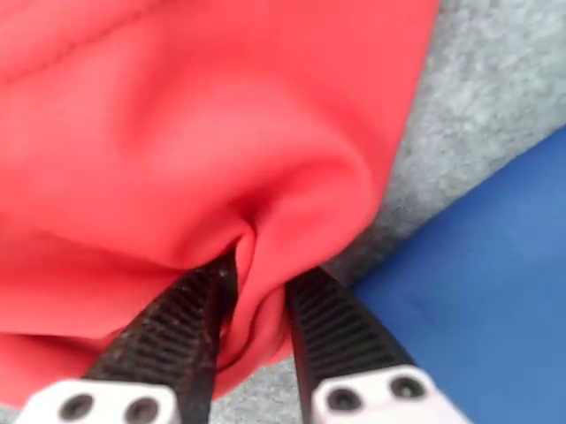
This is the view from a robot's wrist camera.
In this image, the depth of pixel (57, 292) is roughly 12.3 centimetres.
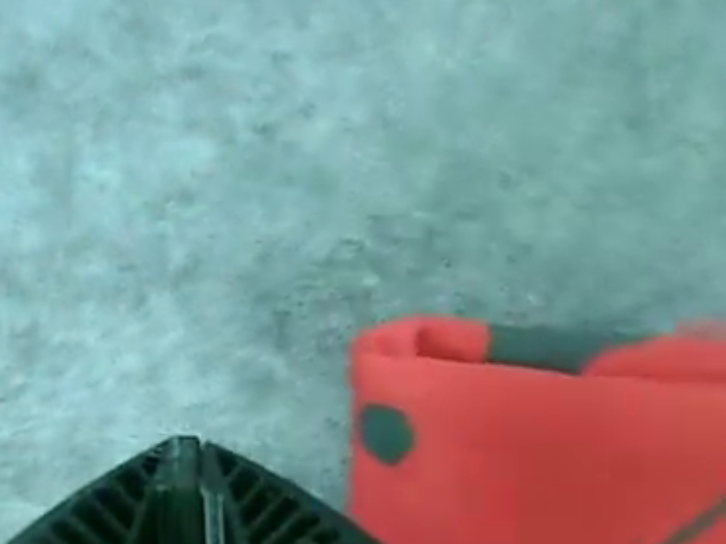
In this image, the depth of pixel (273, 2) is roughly 12.2 centimetres.
